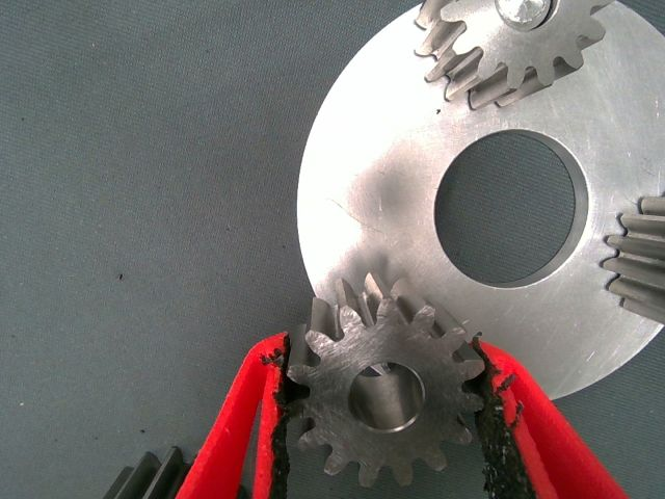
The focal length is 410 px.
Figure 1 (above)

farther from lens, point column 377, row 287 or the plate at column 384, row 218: The plate at column 384, row 218
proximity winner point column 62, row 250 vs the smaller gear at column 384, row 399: The smaller gear at column 384, row 399
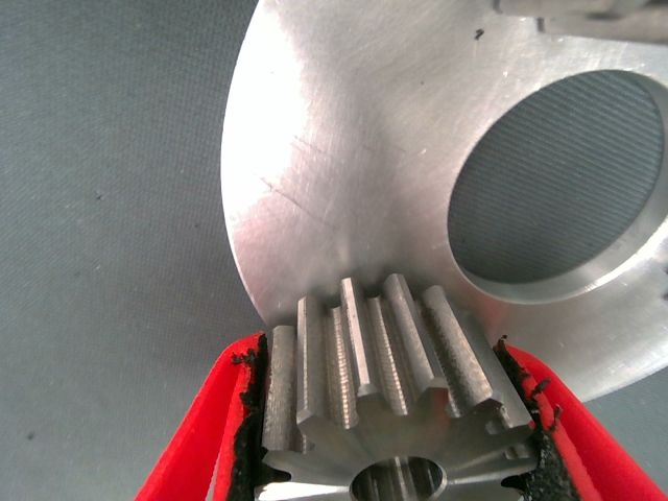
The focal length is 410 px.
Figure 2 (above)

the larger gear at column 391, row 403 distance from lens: 6cm
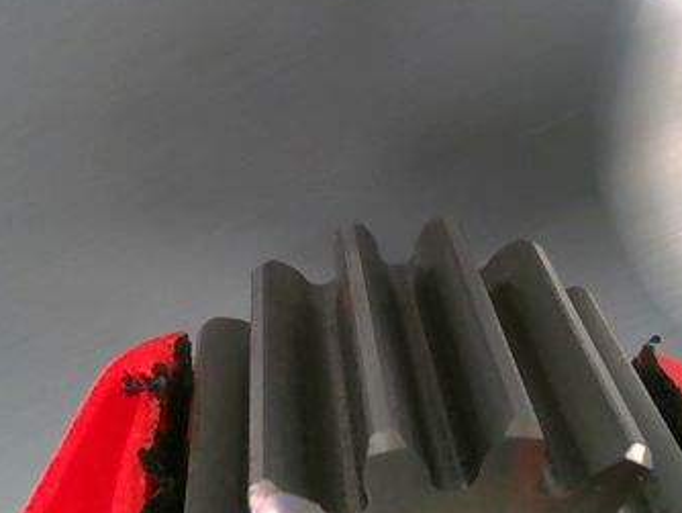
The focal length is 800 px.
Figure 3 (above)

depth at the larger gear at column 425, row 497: 7cm
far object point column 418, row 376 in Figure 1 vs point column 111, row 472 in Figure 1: Point column 111, row 472 in Figure 1
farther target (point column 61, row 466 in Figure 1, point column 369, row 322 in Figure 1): Point column 61, row 466 in Figure 1
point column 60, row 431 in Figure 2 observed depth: 11cm
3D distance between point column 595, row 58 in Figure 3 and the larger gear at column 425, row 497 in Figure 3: 7cm
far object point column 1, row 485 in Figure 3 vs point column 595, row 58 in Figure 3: Point column 1, row 485 in Figure 3
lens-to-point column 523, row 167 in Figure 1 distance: 14cm
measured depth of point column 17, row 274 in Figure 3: 13cm
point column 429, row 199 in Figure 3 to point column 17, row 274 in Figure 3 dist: 7cm
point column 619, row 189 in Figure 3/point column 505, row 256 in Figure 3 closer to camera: Point column 505, row 256 in Figure 3
